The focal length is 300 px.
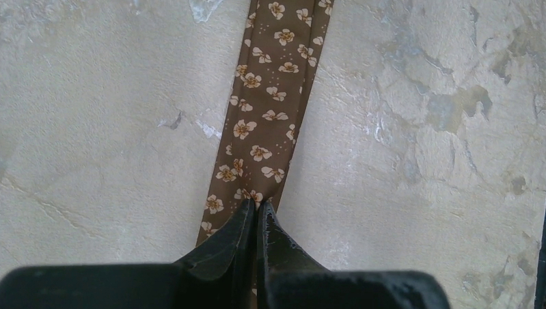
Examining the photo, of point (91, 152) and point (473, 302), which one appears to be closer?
point (91, 152)

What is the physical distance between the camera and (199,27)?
17.6 cm

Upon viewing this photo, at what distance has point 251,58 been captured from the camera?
0.560 feet

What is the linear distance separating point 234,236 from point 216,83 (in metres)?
0.11

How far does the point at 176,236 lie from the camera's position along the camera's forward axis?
17.6cm

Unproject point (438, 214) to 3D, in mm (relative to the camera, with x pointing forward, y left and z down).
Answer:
(196, -111, 40)

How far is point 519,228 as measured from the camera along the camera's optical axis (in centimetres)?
20.3

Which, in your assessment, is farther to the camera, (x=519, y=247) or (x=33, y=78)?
(x=519, y=247)

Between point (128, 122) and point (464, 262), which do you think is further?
point (464, 262)

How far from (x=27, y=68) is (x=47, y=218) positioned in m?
0.09

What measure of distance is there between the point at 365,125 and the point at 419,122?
3.7 cm

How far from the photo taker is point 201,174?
0.18 m

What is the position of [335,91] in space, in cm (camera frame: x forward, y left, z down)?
(18.6, -3.9, -4.0)

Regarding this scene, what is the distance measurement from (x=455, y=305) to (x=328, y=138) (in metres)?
0.14

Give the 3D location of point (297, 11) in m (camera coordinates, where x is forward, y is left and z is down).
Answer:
(0.174, -0.015, -0.084)

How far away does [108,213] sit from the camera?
0.561ft

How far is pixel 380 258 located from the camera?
0.626 ft

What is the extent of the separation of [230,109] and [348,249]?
11.5 centimetres

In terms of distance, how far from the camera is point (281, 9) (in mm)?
173

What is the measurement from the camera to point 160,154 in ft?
0.57

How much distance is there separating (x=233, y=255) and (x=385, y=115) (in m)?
0.15
